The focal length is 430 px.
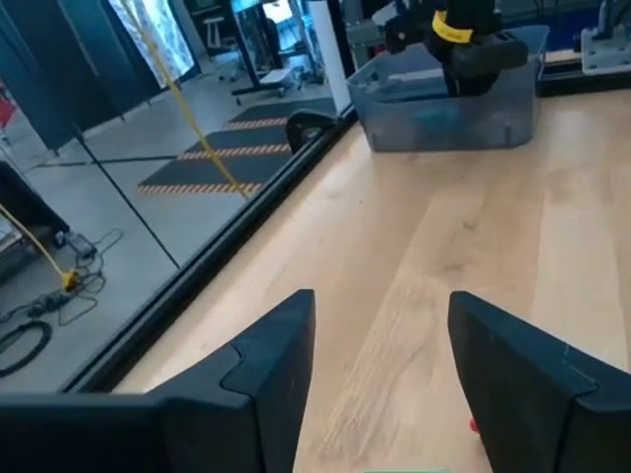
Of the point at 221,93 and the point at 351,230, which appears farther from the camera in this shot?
the point at 221,93

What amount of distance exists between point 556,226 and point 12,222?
2980mm

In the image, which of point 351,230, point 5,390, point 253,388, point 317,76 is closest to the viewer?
point 253,388

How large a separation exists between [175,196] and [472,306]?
3004mm

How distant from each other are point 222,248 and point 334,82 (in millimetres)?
2334

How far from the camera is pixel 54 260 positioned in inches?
102.66

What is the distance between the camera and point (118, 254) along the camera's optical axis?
2462mm

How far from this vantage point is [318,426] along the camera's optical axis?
0.743 feet

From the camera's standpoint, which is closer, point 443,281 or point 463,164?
point 443,281

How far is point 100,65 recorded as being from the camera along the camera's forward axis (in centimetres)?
501.4

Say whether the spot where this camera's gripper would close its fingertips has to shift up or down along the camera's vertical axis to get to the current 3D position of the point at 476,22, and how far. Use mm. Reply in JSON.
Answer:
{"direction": "up", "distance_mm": 206}

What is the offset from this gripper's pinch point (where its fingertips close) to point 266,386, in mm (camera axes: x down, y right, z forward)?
(2, -25, -46)

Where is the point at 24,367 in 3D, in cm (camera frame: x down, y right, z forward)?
(54.3, -120.2, 183.9)

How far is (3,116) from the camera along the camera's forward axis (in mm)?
4855

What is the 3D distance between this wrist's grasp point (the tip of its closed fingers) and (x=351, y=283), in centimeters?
20.8

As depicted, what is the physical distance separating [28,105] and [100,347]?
5.217 m

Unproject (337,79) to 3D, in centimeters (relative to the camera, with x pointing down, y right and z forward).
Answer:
(-92.4, 13.2, 251.3)

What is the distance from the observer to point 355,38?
7.382 feet

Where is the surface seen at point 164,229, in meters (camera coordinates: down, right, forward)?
(-0.041, -0.862, 2.527)

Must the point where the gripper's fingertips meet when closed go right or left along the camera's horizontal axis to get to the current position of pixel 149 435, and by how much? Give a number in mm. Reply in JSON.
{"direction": "left", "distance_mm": 32}

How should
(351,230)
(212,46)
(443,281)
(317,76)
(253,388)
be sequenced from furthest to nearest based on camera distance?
(212,46)
(317,76)
(351,230)
(443,281)
(253,388)

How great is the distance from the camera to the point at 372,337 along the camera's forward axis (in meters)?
0.266

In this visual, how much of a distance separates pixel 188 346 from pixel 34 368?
6.181 ft

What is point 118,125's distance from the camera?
204.73 inches

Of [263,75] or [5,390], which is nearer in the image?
[5,390]

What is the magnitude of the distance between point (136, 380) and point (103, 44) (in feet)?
18.993

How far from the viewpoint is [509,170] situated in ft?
1.242
